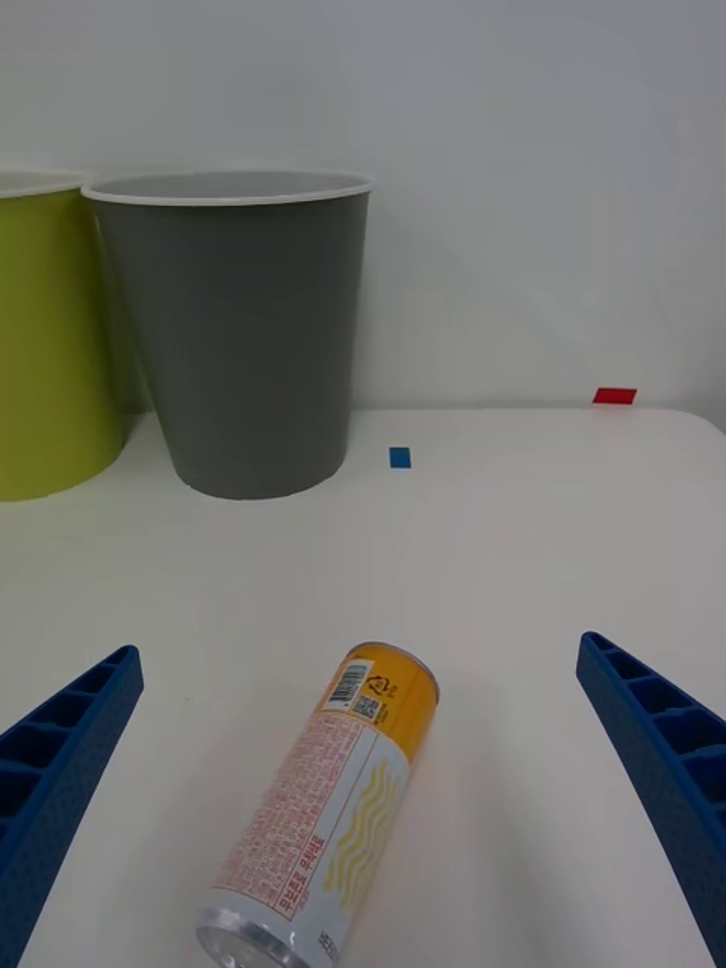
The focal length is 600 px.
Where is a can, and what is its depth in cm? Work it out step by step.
Pixel: (325, 817)
Endpoints: (268, 791), (387, 839)
Size in pixels = √((387 - 268)² + (839 - 791)²) = 128 px
Actual size ≈ 5.2 cm
Distance from the camera = focal length · actual size / size in pixels = 600 · 5.2 / 128 = 24.4 cm
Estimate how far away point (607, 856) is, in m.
0.259
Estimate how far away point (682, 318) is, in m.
0.599
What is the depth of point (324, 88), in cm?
48.8
